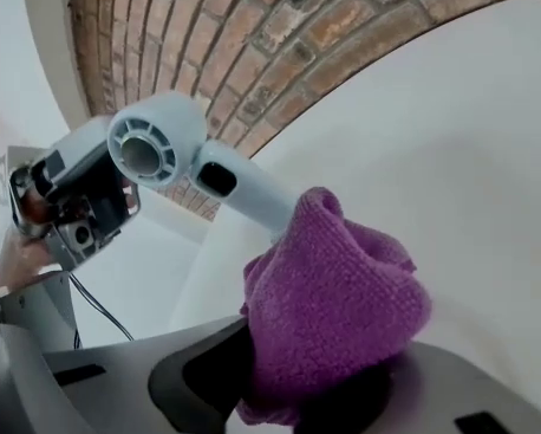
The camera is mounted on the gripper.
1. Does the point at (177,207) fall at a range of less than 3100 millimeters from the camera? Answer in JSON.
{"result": true}
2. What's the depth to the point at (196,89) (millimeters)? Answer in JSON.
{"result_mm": 382}
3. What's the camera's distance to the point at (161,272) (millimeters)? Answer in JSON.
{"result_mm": 1128}
